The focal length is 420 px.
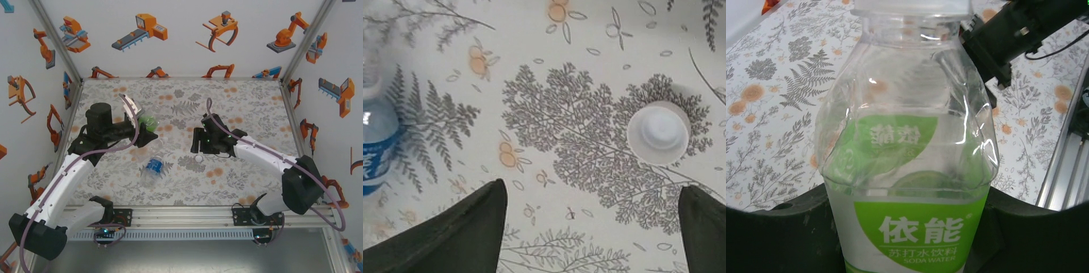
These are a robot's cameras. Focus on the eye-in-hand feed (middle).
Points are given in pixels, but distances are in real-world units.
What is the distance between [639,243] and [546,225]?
0.201 feet

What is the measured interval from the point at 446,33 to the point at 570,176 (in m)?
0.112

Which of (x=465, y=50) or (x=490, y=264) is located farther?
(x=465, y=50)

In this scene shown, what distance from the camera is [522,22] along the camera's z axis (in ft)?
0.758

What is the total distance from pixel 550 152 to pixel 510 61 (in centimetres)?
5.8

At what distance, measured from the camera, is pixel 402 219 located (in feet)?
1.097

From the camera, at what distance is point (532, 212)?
27.3 centimetres

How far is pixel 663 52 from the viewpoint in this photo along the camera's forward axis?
0.200 meters

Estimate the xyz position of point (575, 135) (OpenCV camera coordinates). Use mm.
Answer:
(18, 0, 239)

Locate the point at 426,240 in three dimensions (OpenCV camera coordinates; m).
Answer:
(-0.025, 0.022, 0.093)

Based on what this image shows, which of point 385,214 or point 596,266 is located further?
point 385,214

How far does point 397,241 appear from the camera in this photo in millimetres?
95

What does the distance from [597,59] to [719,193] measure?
0.312 feet

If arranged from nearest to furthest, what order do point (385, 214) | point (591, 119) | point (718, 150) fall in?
1. point (718, 150)
2. point (591, 119)
3. point (385, 214)

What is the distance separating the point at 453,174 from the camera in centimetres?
29.4

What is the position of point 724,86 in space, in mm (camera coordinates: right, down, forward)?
(86, -24, 191)

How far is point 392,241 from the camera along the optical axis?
0.095 metres

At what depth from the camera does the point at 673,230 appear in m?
0.229

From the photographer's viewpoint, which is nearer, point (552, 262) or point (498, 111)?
point (498, 111)

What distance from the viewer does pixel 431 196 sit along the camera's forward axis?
0.311 meters

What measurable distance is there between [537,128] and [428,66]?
0.267ft

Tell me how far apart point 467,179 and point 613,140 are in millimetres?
111

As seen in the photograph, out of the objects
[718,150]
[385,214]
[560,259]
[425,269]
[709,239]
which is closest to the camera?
[425,269]
